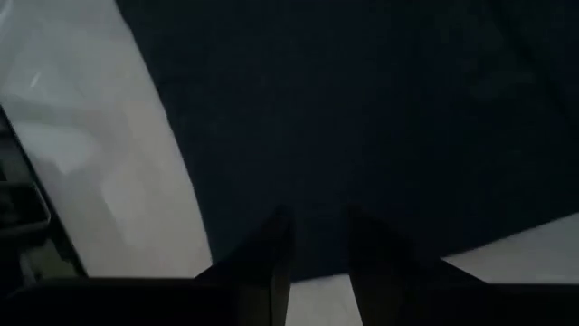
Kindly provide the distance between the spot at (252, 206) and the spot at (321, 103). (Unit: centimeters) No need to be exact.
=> Around 6 centimeters
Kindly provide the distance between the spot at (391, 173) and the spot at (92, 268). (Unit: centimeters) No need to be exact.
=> Around 22 centimeters
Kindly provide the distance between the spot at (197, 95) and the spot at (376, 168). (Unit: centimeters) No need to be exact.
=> Around 11 centimeters
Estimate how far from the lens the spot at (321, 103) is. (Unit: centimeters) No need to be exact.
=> Around 14 centimeters
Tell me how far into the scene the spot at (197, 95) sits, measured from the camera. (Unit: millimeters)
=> Around 169 millimeters
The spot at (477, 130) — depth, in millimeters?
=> Around 112 millimeters
